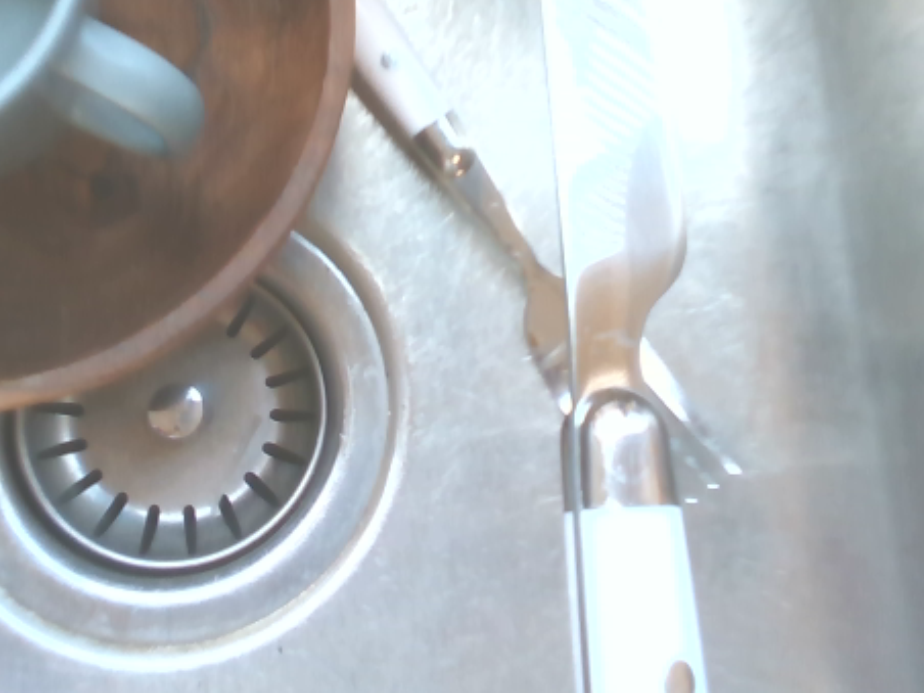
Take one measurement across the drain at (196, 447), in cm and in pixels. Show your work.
Physical size ~ 7.5 cm
Edges: (50, 526), (321, 382)
Size in pixels = sqrt((321 - 50)**2 + (526 - 382)**2) = 307 px
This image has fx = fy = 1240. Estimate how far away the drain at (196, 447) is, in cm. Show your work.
Distance = focal length * physical size / size in pixels = 1240 * 7.5 / 307 = 30.3 cm
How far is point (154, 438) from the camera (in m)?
0.324
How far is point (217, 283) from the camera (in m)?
0.260
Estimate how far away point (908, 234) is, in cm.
28.8
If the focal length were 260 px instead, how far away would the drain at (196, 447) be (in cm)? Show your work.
Distance = focal length * physical size / size in pixels = 260 * 7.5 / 307 = 6.4 cm
